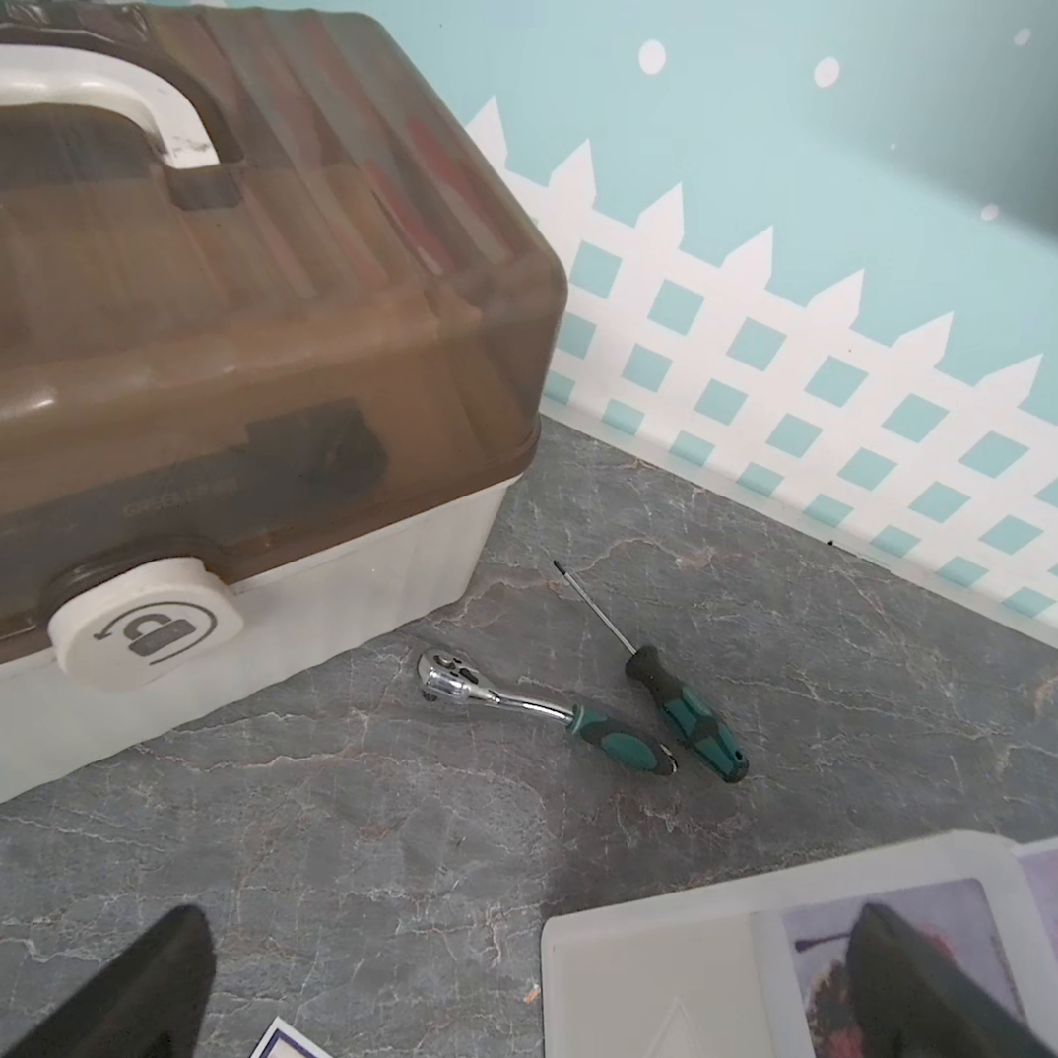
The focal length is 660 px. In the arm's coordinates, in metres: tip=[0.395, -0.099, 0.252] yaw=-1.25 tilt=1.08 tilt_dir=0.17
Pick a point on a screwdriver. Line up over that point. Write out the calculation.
Screwdriver: at (701, 728)
Going straight down, the gripper lands at: (373, 1009)
Gap right in the picture ~ 0.165 m
Gap up in the picture ~ 0.126 m
Picture right, in the arm's axes = (cos(yaw), sin(yaw)) = (cos(-1.25), sin(-1.25)) = (0.315, -0.949)
Picture up, in the arm's axes = (-sin(yaw), cos(yaw)) = (0.949, 0.315)
Move = gap right * picture right + gap up * picture up = 0.165 * (0.315, -0.949) + 0.126 * (0.949, 0.315) = (0.172, -0.117) m
New position = tip + move = (0.395, -0.099) + (0.172, -0.117) = (0.567, -0.216) m
Distance to move = sqrt(0.172**2 + (-0.117)**2) = 0.208 m
Lined up already (within 0.02 m)? 0.208 >= 0.02, so no
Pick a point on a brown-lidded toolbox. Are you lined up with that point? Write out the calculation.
Brown-lidded toolbox: at (64, 313)
Going straight down, the gripper lands at: (373, 1009)
Gap right in the picture ~ -0.109 m
Gap up in the picture ~ 0.127 m
Picture right, in the arm's axes = (cos(yaw), sin(yaw)) = (cos(-1.25), sin(-1.25)) = (0.315, -0.949)
Picture up, in the arm's axes = (-sin(yaw), cos(yaw)) = (0.949, 0.315)
Move = gap right * picture right + gap up * picture up = -0.109 * (0.315, -0.949) + 0.127 * (0.949, 0.315) = (0.086, 0.143) m
New position = tip + move = (0.395, -0.099) + (0.086, 0.143) = (0.481, 0.044) m
Distance to move = sqrt(0.086**2 + 0.143**2) = 0.167 m
Lined up (within 0.02 m)? 0.167 >= 0.02, so no
